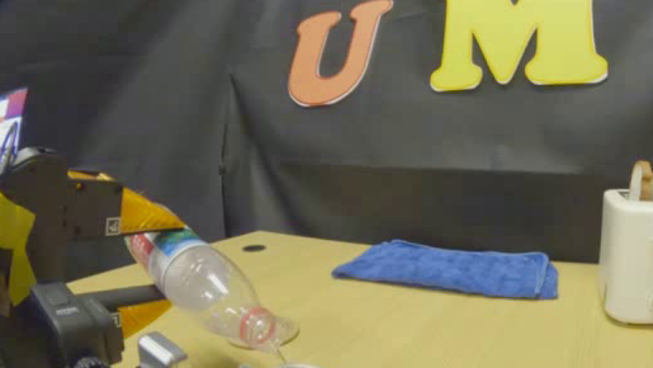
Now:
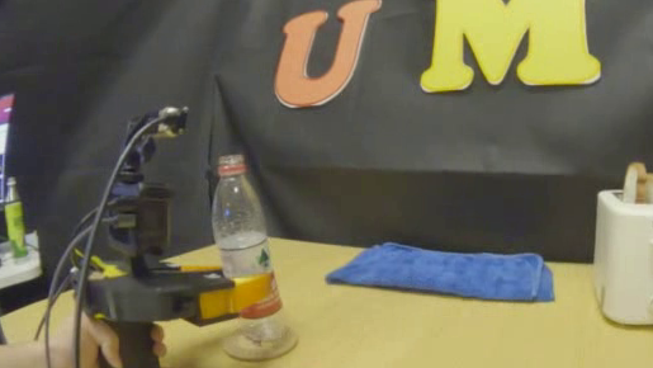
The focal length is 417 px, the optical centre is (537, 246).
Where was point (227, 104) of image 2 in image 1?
[241, 102]
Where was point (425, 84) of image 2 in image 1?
[435, 83]
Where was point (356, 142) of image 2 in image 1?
[367, 141]
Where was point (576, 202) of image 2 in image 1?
[583, 201]
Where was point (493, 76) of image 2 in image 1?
[502, 76]
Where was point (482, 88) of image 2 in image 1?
[491, 87]
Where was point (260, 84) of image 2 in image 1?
[273, 83]
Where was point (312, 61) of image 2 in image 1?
[325, 60]
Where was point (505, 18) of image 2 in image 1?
[513, 18]
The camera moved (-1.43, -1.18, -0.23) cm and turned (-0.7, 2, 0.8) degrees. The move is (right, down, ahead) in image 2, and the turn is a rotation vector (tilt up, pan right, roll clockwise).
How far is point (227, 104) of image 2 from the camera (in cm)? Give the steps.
Match in image 1: (241, 102)
Lens distortion: too large to triangulate
Estimated depth ≈ 98.1 cm
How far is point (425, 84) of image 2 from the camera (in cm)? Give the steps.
Match in image 1: (435, 83)
Lens distortion: too large to triangulate
Estimated depth ≈ 79.2 cm
